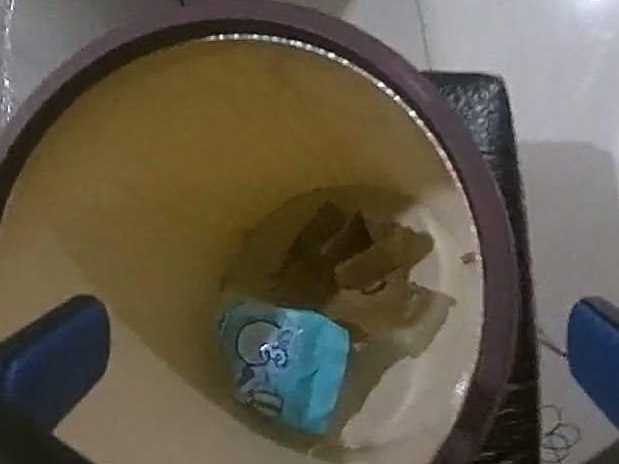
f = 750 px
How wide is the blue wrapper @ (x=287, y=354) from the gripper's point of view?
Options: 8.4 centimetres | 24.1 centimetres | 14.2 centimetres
8.4 centimetres
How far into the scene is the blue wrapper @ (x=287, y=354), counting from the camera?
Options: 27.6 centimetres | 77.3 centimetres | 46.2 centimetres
46.2 centimetres
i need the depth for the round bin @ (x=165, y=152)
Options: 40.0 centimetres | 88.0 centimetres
40.0 centimetres
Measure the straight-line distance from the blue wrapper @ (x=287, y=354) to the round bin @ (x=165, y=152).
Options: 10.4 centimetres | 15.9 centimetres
15.9 centimetres
